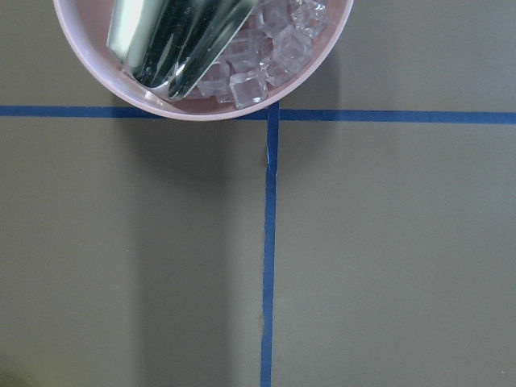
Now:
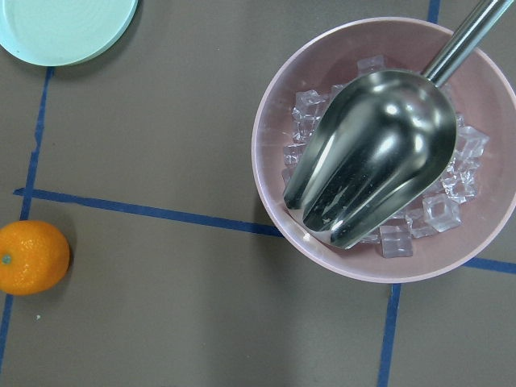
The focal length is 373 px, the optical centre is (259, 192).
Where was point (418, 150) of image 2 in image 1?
out of view
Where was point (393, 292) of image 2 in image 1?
[270, 159]
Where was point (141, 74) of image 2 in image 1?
out of view
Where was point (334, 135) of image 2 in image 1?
out of view
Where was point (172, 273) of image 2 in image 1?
[33, 175]
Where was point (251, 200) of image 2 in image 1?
hidden
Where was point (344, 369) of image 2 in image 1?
[229, 247]
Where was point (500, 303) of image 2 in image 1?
[380, 154]
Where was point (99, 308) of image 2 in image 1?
out of view
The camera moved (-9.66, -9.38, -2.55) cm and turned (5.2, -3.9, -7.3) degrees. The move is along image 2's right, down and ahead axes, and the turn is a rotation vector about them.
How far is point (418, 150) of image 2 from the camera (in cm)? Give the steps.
Match in image 1: out of view, so can't triangulate
Depth by eye ≈ 28.2 cm
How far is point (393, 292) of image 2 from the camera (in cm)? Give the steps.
Match in image 1: (270, 159)
Lens distortion: small
With the camera's turn undone = (270, 159) rotated by (-5.2, 3.9, 7.3) degrees = (297, 196)
Parallax in x = 297 − 393 = -96 px
Pixels from centre = 297 − 259 = 38 px
Depth = (focal length × move right − pixels from centre × move ahead) ÷ parallax = (373 × (-9.66) − 38 × (-2.55)) ÷ (-96) = (-3603.18 − (-96.9)) ÷ (-96) = -3506.28 ÷ (-96) = 36.5 cm
